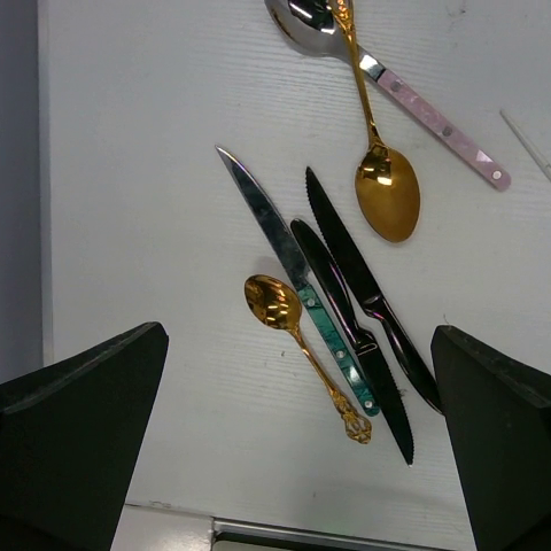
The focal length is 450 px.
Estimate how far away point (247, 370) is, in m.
0.358
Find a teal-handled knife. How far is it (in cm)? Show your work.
Pixel: (286, 247)
Edges: (234, 156), (377, 413)
Span in pixels = sqrt((377 - 234)**2 + (413 - 156)**2) = 294 px
Real span ~ 22.2 cm
Depth = focal length * real span / span in pixels = 450 * 22.2 / 294 = 34.0 cm
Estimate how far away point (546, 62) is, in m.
0.297
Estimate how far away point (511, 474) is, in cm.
9.0
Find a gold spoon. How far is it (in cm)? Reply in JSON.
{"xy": [276, 304], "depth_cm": 32.8}
